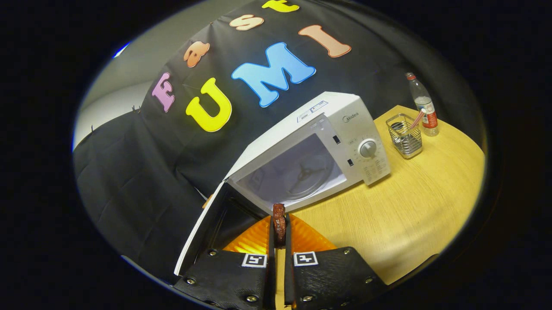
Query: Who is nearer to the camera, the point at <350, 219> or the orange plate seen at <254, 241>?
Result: The orange plate seen at <254, 241>
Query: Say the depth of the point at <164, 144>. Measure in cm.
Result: Around 78.3cm
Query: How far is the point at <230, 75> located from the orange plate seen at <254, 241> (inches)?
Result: Around 31.1in
